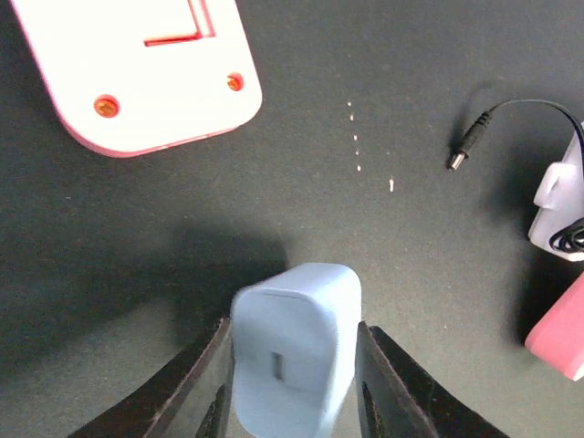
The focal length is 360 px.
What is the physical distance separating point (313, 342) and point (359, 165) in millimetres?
87

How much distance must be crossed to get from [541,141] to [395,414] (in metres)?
0.23

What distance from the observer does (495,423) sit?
222mm

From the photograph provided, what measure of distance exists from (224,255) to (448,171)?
126mm

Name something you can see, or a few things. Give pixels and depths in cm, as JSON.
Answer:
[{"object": "black barrel connector", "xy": [464, 145], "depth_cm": 18.1}]

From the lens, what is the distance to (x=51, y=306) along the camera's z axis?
0.10m

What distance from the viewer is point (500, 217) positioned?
0.21 meters

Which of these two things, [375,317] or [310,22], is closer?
[310,22]

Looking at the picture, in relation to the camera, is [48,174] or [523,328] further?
[523,328]

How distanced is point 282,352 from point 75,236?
6.7 centimetres

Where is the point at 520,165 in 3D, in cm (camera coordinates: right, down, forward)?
(14.1, -3.5, 21.9)

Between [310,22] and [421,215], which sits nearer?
[310,22]

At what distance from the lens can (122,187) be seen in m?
0.11

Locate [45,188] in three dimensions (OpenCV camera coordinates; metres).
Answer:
(-0.068, -0.009, 0.097)

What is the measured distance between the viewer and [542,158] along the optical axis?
0.764ft

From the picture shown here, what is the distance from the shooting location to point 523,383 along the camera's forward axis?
0.24 metres

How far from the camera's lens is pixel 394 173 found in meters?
0.16

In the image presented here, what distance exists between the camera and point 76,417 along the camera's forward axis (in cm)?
10.4
